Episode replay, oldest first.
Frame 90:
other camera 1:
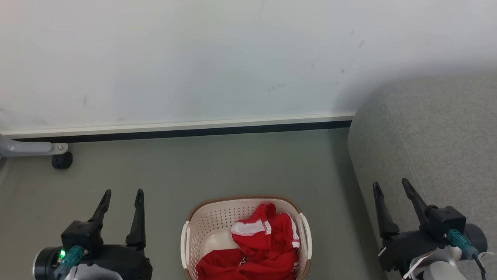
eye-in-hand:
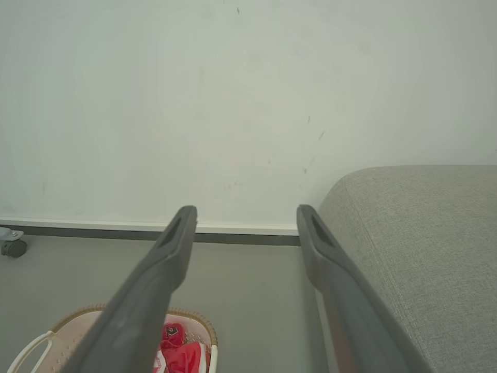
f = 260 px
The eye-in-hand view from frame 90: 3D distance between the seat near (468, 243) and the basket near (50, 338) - 61.8 centimeters
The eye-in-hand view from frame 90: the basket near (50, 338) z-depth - 39.9 centimeters
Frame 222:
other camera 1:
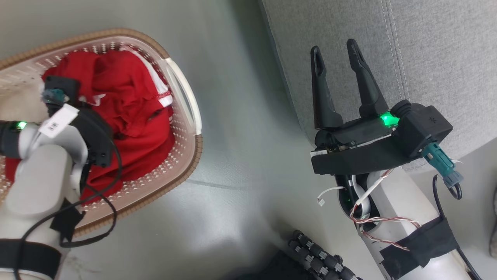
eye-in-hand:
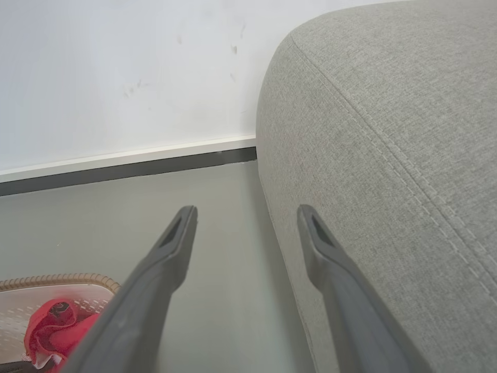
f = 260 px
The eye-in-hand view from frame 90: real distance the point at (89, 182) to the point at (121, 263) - 24.7 centimeters
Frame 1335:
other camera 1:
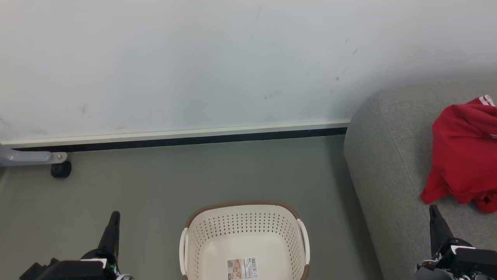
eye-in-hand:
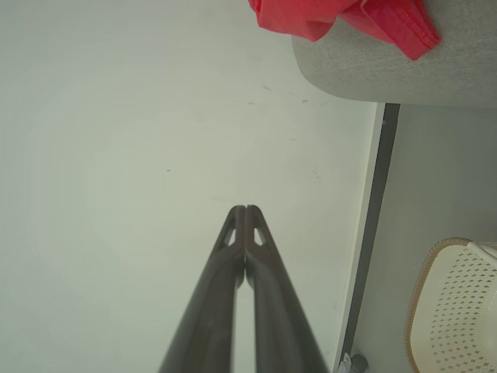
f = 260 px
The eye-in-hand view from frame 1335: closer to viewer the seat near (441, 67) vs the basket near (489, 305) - the seat
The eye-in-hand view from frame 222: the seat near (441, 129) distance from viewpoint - 13.2 centimeters
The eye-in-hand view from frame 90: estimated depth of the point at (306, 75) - 51.9 centimeters
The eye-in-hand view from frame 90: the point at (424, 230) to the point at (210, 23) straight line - 50.5 centimeters
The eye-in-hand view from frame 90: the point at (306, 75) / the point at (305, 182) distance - 24.2 centimeters
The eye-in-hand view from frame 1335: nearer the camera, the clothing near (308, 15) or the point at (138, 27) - the clothing near (308, 15)
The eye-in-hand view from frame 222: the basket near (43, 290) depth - 28.3 centimeters
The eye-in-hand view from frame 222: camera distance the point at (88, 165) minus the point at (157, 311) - 47.0 centimeters
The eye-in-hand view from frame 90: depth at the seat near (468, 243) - 26.1 centimeters
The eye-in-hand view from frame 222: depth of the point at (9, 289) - 27.7 centimeters
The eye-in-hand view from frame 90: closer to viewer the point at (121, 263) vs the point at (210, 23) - the point at (210, 23)
